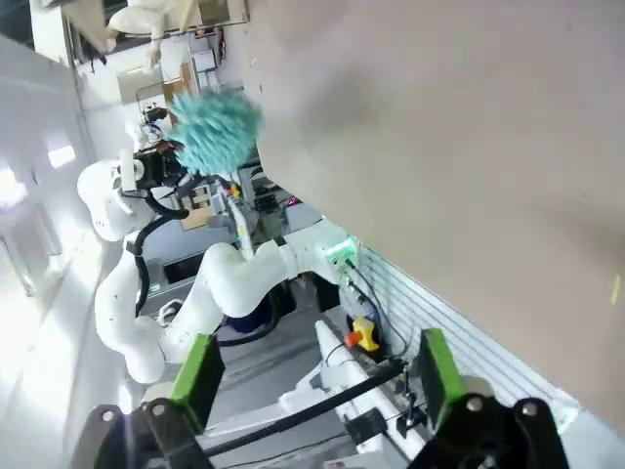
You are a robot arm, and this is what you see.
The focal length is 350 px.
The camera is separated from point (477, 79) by 0.247 m.
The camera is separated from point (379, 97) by 0.384 m.
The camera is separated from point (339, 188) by 0.577 m.
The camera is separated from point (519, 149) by 0.234 m.
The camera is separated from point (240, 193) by 2.268 m.
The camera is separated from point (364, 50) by 0.373 m.
